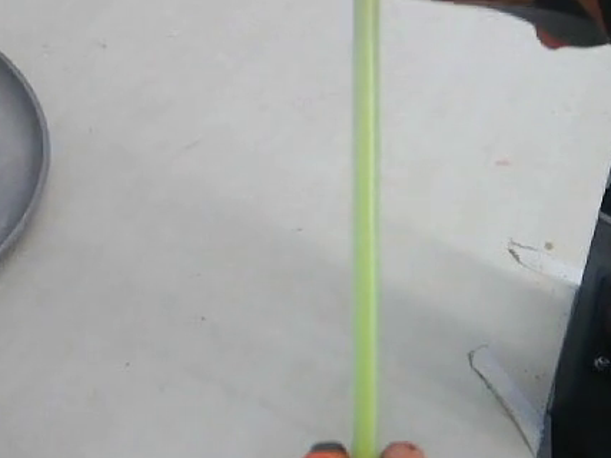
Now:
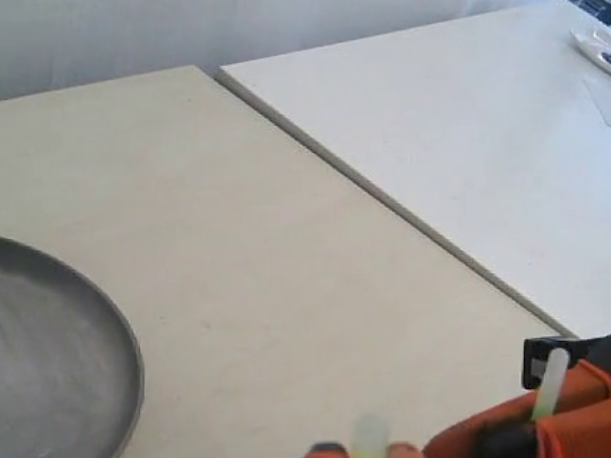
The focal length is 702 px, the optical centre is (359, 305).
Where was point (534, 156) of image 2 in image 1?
out of view
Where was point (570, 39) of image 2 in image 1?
out of view
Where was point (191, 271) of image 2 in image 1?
out of view
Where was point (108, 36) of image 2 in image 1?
out of view
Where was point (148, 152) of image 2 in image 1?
out of view
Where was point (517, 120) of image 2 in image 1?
out of view
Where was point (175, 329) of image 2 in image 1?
[67, 57]
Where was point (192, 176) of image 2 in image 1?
out of view
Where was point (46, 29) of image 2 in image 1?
out of view
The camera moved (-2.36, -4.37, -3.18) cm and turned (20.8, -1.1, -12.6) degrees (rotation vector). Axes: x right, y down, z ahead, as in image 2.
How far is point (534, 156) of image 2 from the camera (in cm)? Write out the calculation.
Same point in image 1: out of view, so can't triangulate
Depth ≈ 105.5 cm
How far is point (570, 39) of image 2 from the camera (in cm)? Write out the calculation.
Same point in image 1: out of view, so can't triangulate
Depth ≈ 163.9 cm
